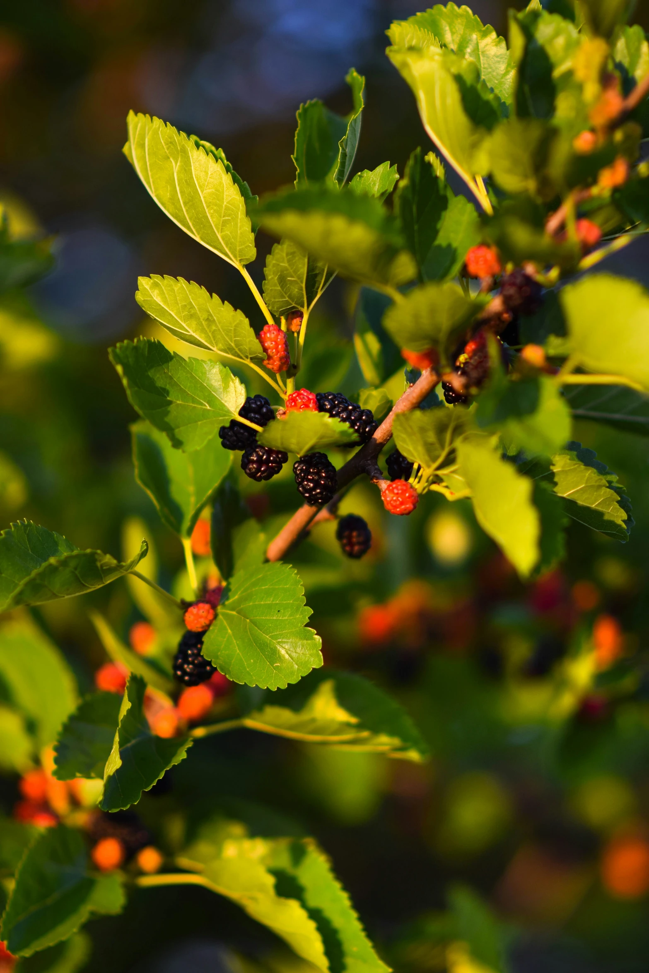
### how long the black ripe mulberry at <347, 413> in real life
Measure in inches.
About 0.7 in.

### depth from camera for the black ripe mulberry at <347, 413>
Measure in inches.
About 10.1 in.

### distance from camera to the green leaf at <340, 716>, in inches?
About 11.9 in.

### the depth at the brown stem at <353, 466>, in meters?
About 0.265 m.

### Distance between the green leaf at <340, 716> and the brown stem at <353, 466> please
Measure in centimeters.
About 8.1 cm.

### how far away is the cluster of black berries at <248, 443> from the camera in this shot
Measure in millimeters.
About 269 mm.

